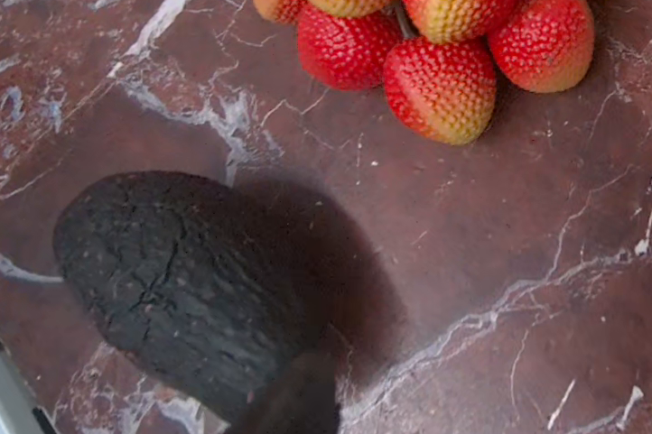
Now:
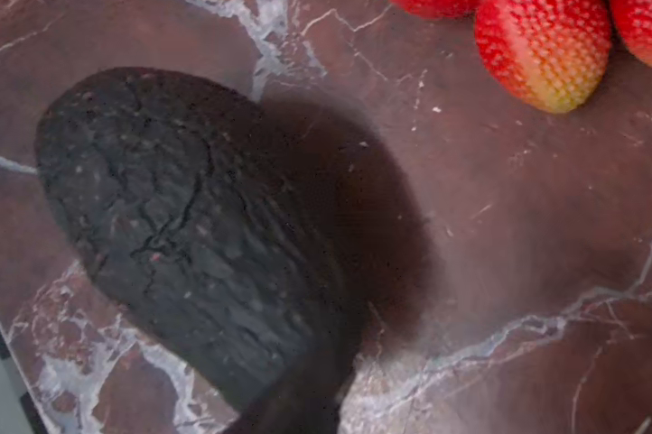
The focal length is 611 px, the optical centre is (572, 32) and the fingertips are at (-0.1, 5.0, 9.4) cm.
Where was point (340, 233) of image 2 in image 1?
[296, 270]
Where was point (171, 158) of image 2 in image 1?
[152, 231]
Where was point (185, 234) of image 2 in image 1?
[169, 286]
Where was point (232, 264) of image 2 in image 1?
[208, 304]
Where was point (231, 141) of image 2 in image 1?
[200, 211]
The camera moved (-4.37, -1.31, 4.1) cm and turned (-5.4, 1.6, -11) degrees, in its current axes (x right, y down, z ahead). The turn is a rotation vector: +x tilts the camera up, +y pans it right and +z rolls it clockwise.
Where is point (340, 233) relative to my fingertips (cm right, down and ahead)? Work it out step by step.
Match in image 1: (296, 270)
Lens distortion: small
With the camera's turn undone = (296, 270) rotated by (5.4, -1.6, 11) degrees = (249, 152)
Shift in x = 249 - 340 = -91 px
Pixels from centre = 249 - 572 = -323 px
Depth = (focal length * move right - pixels from centre * move ahead) / shift = (611 * (-4.37) - (-323) * 4.1) / (-91) = (-2670.07 - (-1324.3)) / (-91) = -1345.77 / (-91) = 14.8 cm
Right of the camera ~ -5.6 cm
Down from the camera ~ 4.5 cm
Offset = (right, down, depth) - fingertips = (-5.6, 4.5, 14.8) - (-0.1, 5.0, 9.4) = (-5.5, -0.5, 5.4) cm
If I closed now, would that point be between the fingertips? no
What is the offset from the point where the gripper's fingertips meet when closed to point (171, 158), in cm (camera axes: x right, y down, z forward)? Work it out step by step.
Match in image 1: (152, 231)
Lens distortion: small, but non-square pixels can throw off triangulation
Estimated depth ~ 13.4 cm
Right of the camera ~ -8.8 cm
Down from the camera ~ 2.6 cm
Offset = (right, down, depth) - fingertips = (-8.8, 2.6, 13.4) - (-0.1, 5.0, 9.4) = (-8.7, -2.4, 4.0) cm
If I closed now, would that point be between the fingertips? no
